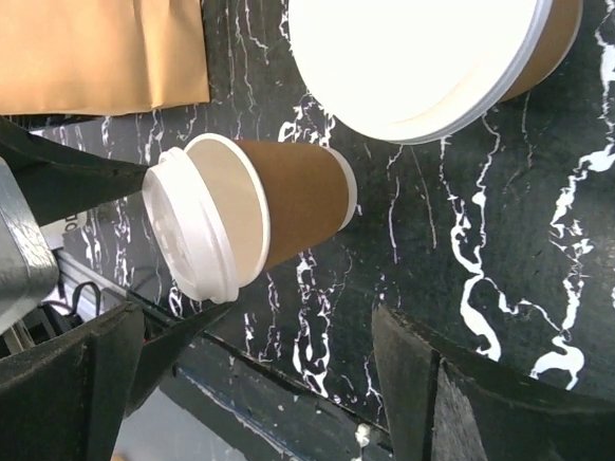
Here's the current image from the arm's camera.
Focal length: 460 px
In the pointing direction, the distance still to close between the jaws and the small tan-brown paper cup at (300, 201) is 0.108 metres.
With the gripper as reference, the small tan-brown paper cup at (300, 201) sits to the right.
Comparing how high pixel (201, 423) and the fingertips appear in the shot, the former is lower.
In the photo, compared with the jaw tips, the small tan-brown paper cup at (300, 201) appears higher.
